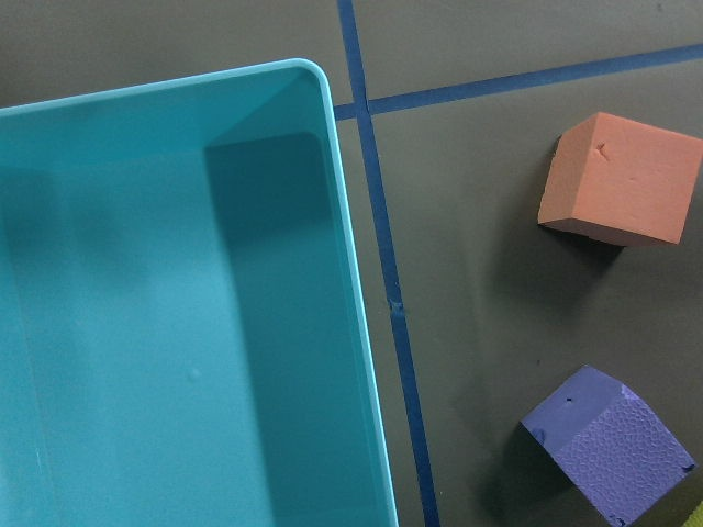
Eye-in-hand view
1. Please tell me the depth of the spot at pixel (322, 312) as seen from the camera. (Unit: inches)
13.6 in.
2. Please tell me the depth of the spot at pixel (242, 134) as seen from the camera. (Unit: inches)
13.0 in.
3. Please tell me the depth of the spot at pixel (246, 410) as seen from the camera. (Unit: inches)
13.7 in.
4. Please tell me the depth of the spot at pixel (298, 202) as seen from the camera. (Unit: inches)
13.5 in.
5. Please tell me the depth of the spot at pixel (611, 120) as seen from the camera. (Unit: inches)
11.2 in.
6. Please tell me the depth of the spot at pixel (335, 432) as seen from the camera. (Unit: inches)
13.7 in.
